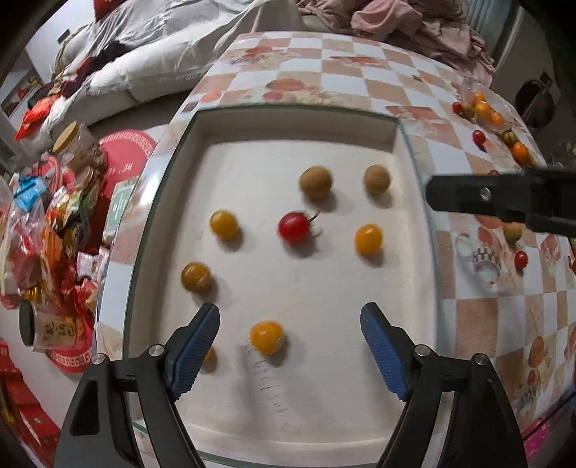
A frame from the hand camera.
Operator: The red cherry tomato near <294, 227>: how wide? Use centimeters. Format: JSON
Robot: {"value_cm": 2.3}
Operator: The white tray and the yellow tomato near <267, 337>: which one is nearer to the camera? Format: JSON
Robot: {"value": "yellow tomato"}
